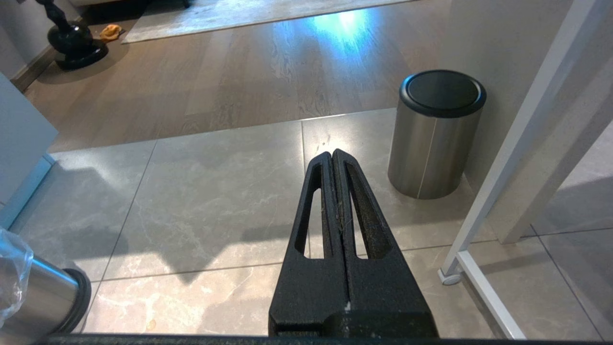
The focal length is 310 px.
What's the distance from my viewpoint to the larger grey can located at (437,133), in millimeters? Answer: 739mm.
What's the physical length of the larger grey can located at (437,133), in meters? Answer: 0.361m.
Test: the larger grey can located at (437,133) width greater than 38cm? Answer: No.
